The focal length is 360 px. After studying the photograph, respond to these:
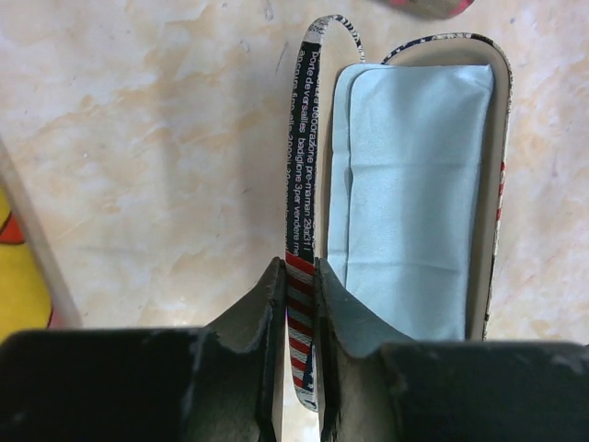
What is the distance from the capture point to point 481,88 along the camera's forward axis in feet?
0.517

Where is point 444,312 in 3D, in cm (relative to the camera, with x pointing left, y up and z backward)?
(-7.2, -4.5, -17.7)

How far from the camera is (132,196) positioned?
18.7cm

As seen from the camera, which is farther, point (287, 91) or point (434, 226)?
point (287, 91)

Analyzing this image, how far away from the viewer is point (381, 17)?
0.754 feet

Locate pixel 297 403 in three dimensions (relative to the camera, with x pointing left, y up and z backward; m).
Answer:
(0.001, -0.121, -0.238)

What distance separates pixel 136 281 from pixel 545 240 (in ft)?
1.085

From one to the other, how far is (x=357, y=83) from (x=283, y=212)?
0.286 feet

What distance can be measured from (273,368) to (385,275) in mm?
114

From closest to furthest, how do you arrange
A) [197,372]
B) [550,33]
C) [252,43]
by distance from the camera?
[197,372]
[252,43]
[550,33]

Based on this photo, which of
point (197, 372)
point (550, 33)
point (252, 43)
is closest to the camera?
point (197, 372)

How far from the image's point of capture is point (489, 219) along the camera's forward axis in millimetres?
164

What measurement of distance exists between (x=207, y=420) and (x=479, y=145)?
0.543 feet

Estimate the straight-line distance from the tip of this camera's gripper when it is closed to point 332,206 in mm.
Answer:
38

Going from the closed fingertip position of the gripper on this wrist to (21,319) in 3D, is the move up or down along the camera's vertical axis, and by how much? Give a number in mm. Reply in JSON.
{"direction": "down", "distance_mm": 24}

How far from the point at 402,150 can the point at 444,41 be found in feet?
0.163

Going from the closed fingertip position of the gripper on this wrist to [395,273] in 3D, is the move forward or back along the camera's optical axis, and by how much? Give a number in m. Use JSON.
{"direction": "forward", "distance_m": 0.031}

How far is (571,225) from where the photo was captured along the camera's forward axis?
1.074ft

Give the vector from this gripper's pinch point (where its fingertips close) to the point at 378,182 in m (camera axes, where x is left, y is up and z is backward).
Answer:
(-0.038, 0.038, -0.026)

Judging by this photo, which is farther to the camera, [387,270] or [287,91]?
[287,91]

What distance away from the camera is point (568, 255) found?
0.331 meters

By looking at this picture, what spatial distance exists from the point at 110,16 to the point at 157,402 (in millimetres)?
202

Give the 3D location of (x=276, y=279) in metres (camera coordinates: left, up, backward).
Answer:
(0.007, -0.019, -0.118)

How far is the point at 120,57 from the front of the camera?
0.178 meters

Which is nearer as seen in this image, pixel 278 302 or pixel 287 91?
pixel 278 302

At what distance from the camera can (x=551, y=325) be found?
1.094 feet

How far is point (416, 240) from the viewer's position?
178mm
